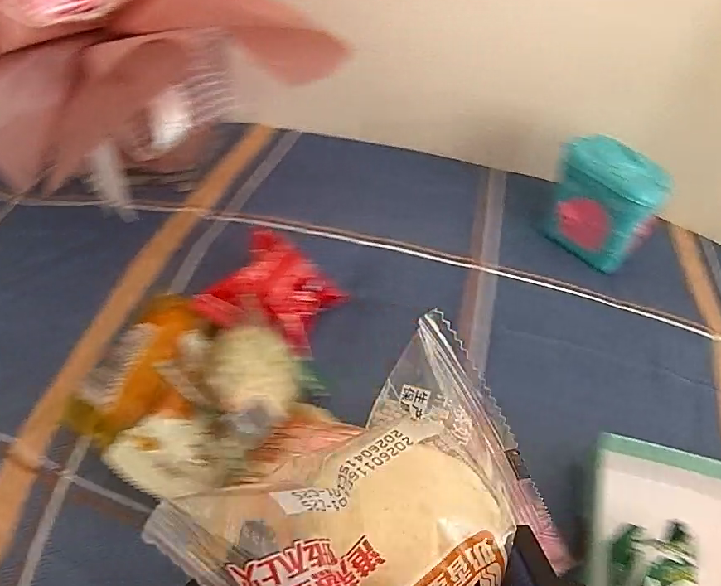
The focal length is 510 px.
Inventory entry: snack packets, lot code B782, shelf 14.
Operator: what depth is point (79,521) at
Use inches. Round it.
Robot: Approximately 8 in
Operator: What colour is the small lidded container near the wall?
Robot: Teal, with a pink round patch
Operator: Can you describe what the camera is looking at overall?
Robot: A wrapped snack in a clear plastic packet is close to the camera, above a blue cloth with orange, white and grey stripes. Several blurry packets, one of them red, lie behind it, and a small container stands near a pale wall. Something pink with loose folds is at the top left, and part of a box or card with a green edge shows at the lower right.
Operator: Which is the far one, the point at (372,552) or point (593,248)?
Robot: Point (593,248)
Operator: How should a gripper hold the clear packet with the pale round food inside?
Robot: Gently, without squashing it
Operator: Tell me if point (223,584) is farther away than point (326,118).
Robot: No
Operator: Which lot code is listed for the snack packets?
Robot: The lot code listed is B782.
